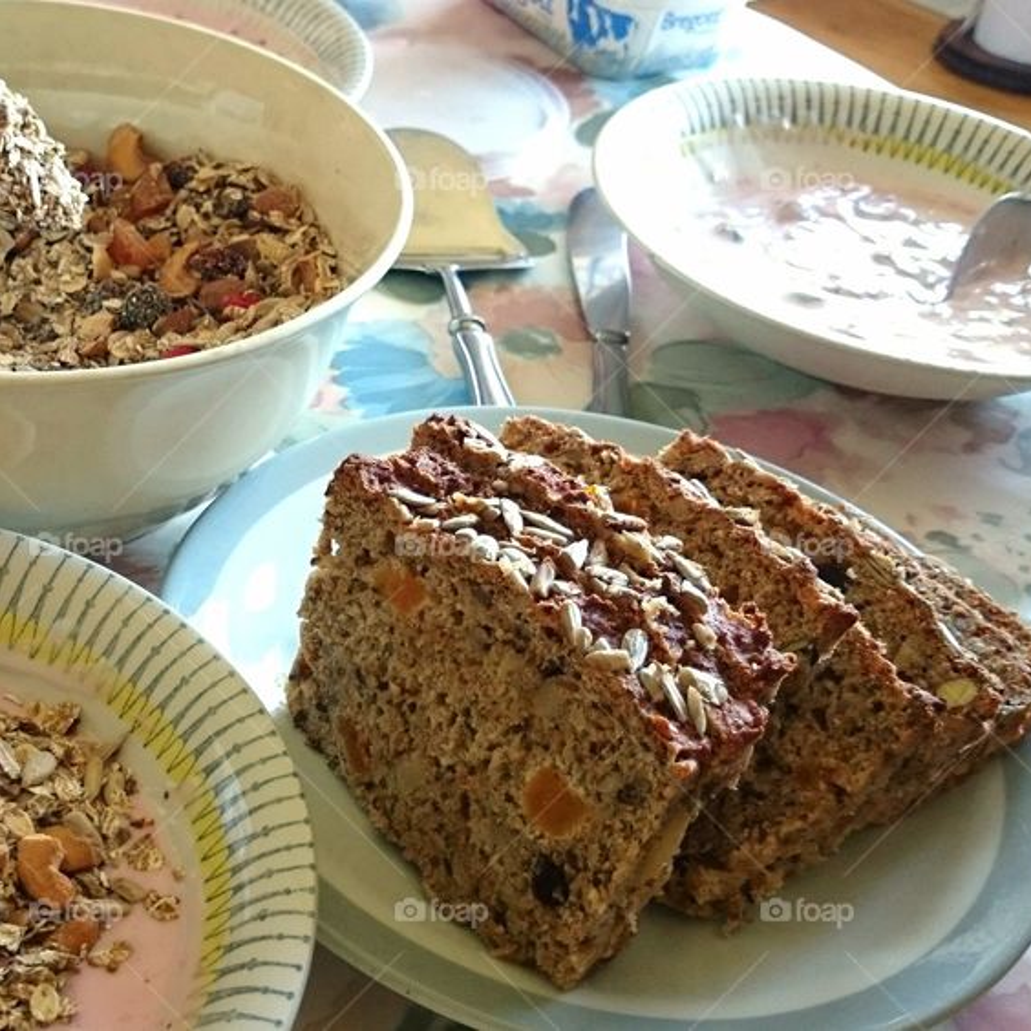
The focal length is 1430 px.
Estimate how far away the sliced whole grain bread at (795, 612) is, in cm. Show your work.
Edge pixels: (556, 422), (730, 921)
Real size ≈ 12.2 cm
Size in pixels = √((730 - 556)² + (921 - 422)²) = 528 px
Distance = focal length × real size / size in pixels = 1430 × 12.2 / 528 = 33.0 cm
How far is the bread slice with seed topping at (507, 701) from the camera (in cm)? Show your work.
Edge pixels: (325, 491), (742, 769)
Real size ≈ 11.0 cm
Size in pixels = √((742 - 325)² + (769 - 491)²) = 501 px
Distance = focal length × real size / size in pixels = 1430 × 11.0 / 501 = 31.4 cm
